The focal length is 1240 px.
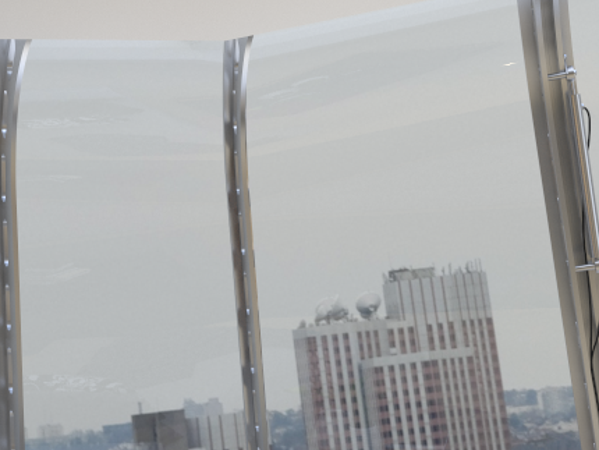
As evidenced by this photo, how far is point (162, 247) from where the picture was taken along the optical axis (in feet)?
19.8

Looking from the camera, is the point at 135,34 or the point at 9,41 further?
the point at 9,41

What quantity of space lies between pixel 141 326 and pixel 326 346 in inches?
36.7

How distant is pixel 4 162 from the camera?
18.5ft

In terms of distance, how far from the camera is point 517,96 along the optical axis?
5.91 m

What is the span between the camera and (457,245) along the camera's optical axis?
6041mm

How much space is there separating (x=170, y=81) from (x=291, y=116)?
622 millimetres

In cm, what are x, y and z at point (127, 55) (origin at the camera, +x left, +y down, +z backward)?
(79, -77, -566)

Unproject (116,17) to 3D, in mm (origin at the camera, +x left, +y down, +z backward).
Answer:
(680, -768, -4602)

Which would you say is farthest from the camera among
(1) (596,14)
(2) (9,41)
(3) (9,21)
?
(1) (596,14)

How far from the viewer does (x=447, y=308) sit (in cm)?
608

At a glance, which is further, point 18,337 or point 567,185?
point 567,185

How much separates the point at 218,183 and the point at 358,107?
78cm

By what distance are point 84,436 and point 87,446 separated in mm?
52

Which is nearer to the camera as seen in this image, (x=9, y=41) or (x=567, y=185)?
(x=9, y=41)

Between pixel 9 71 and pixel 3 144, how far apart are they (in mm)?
348

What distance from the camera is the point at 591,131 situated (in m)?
5.90

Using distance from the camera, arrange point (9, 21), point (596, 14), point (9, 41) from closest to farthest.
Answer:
point (9, 21), point (9, 41), point (596, 14)

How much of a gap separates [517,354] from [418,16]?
170 cm

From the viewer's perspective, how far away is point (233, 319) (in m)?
6.20

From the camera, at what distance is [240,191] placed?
598cm

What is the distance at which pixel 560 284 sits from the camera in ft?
19.5

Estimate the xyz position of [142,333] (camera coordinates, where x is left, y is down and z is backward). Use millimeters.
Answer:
(770, 533, -6018)
